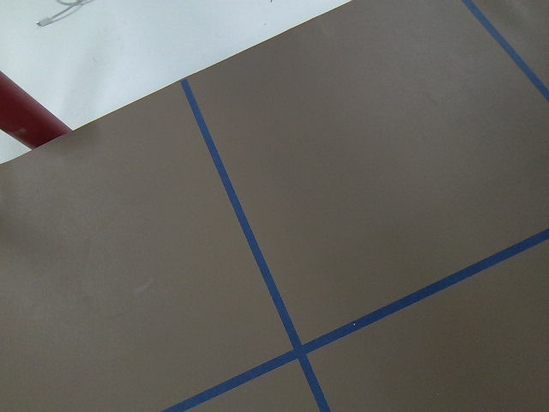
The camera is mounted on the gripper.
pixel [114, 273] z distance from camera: 19.4 inches
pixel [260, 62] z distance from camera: 22.1 inches
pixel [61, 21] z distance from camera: 29.0 inches
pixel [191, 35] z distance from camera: 27.0 inches
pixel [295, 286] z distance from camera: 18.0 inches
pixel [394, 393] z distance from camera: 16.1 inches
